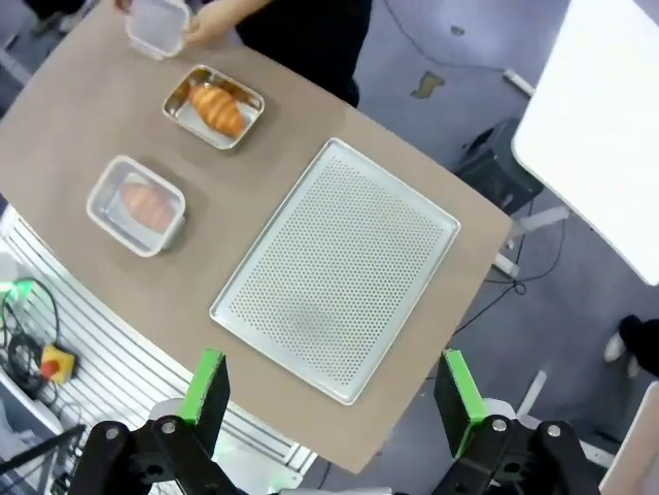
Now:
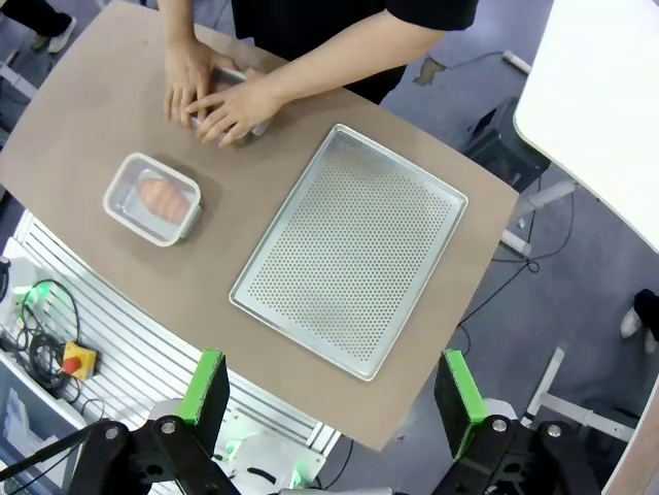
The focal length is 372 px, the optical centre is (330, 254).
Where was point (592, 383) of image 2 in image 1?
[574, 406]
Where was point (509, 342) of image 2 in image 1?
[492, 363]
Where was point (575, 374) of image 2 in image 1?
[556, 396]
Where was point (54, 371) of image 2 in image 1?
[32, 372]
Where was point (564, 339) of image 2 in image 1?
[548, 362]
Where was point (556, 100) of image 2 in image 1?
[556, 125]
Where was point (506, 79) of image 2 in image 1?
[506, 99]
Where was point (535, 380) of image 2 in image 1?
[516, 401]
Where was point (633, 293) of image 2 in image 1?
[619, 318]
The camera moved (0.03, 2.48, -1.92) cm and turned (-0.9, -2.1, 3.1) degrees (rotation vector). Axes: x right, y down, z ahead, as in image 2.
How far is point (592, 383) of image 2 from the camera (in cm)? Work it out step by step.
Same point in image 1: (574, 406)
Lens distortion: too large to triangulate
Estimated depth ≈ 154.8 cm
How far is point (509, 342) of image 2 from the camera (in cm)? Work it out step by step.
Same point in image 1: (492, 363)
Lens distortion: too large to triangulate
Estimated depth ≈ 155.8 cm
